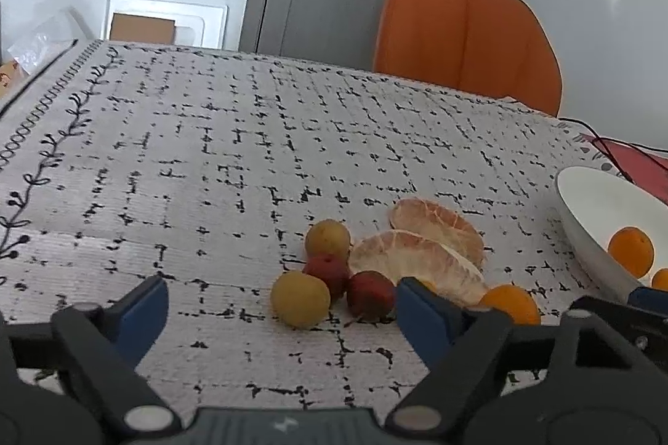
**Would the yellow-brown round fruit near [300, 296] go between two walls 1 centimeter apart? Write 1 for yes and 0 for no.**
0

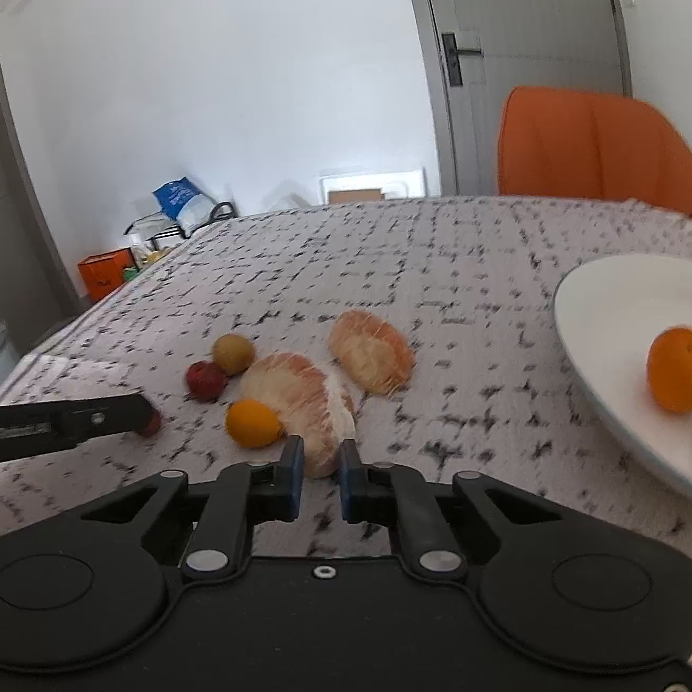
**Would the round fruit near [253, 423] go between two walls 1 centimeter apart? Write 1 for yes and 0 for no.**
0

